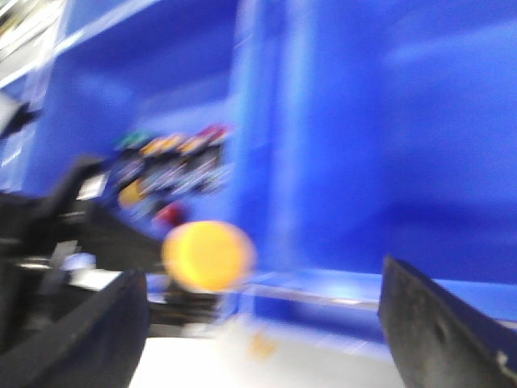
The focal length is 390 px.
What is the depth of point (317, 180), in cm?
26.3
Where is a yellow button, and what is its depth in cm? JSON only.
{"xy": [208, 255], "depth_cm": 18.1}
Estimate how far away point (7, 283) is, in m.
0.188
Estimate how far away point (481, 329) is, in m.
0.078
